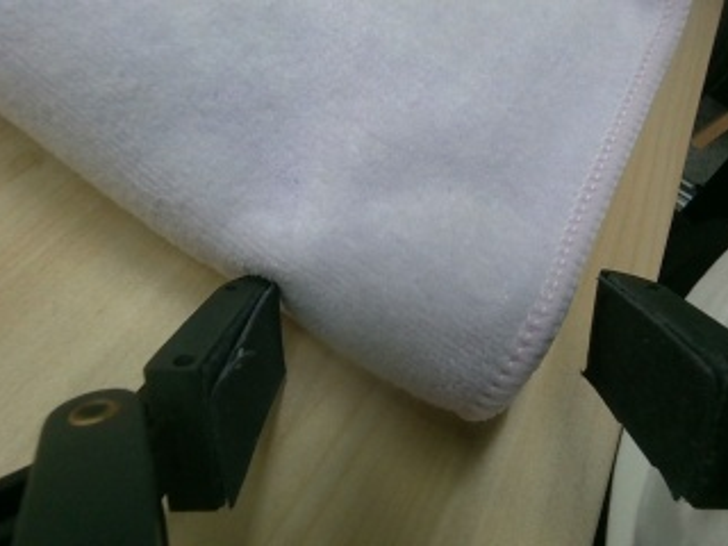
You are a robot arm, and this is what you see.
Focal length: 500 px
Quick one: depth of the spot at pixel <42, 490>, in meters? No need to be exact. Close to 0.05 m.
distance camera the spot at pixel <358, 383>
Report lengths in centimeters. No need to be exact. It's 13 cm away.
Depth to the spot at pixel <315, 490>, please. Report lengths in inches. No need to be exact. Its depth is about 5 in.
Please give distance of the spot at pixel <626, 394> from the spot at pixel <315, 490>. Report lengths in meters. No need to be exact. Looks like 0.07 m.
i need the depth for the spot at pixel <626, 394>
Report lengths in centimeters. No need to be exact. 9 cm or so.
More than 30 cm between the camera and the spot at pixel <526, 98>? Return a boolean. false
